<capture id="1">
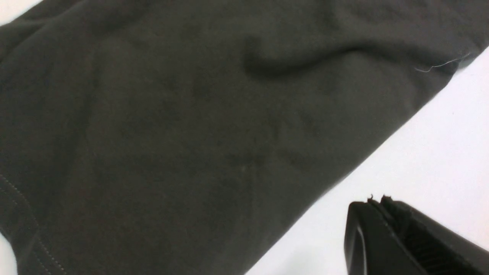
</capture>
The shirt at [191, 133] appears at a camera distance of 24.7 cm.
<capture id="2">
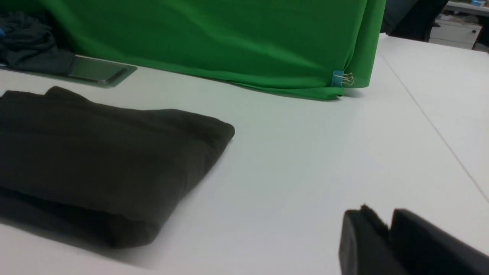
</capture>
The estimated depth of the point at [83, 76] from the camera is 60.8 cm.
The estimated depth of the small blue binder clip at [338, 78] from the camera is 66.1 cm.
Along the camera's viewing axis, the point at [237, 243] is 32.5 cm out.
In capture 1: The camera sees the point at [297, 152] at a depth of 24.6 cm.
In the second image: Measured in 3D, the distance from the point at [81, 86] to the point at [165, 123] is 22.1 cm.
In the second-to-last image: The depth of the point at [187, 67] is 25.4 cm.
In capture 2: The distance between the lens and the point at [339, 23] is 61.5 cm.
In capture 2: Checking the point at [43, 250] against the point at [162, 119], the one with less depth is the point at [43, 250].
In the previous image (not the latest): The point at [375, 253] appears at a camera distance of 8.8 cm.
